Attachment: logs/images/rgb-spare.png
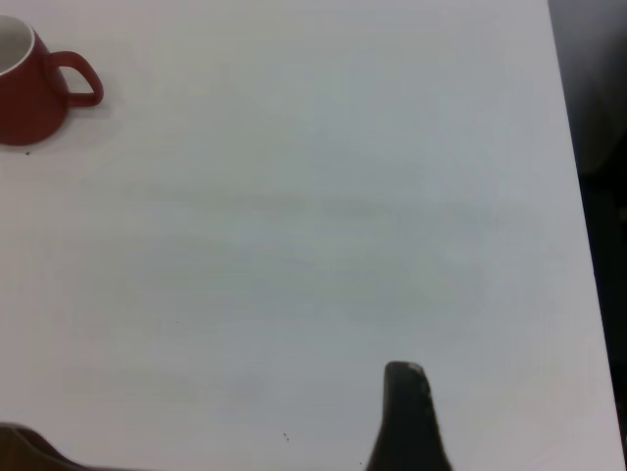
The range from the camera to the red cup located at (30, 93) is 51.7 cm.
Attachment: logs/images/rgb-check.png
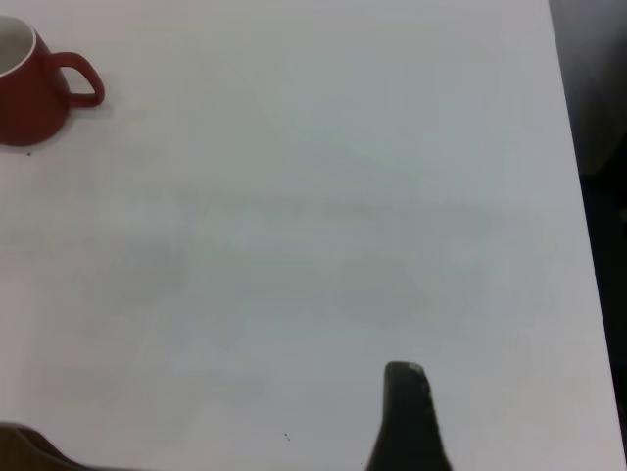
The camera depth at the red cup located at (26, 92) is 51.2 cm.
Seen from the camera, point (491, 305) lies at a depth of 50.1 cm.
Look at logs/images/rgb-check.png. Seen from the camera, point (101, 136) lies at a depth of 57.5 cm.
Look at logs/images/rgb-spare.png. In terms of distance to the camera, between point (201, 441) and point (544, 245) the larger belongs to point (544, 245).
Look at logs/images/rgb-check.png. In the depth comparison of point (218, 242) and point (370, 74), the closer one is point (218, 242).
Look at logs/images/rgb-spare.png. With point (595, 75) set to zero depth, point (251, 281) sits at -36.6 cm.
